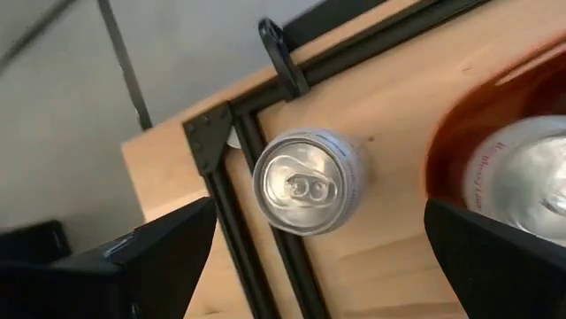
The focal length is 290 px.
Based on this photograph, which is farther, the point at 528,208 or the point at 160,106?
the point at 160,106

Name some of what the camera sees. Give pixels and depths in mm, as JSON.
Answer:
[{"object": "silver-topped soda can", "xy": [308, 181], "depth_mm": 144}, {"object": "black frame rail", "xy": [256, 265], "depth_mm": 304}]

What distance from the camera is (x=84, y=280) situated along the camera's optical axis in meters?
0.049

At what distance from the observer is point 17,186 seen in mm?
1805

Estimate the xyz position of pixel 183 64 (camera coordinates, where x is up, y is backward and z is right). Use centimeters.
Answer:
(44.2, -128.7, -46.0)

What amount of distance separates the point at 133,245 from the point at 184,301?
0.091ft

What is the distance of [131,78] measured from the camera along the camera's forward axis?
1402mm

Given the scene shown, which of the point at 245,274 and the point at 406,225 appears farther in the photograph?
the point at 245,274

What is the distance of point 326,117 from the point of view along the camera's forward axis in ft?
0.868

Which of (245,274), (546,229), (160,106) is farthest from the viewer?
(160,106)

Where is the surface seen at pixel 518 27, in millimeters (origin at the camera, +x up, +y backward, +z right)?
(98, -208, 171)

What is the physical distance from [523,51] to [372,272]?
213 mm

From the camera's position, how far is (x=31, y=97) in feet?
5.533

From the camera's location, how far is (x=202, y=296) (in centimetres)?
33.9

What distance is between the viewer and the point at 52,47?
5.218 ft

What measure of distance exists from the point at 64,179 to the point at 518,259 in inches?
81.75

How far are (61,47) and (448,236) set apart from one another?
2065mm

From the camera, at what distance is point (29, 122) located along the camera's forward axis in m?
1.712
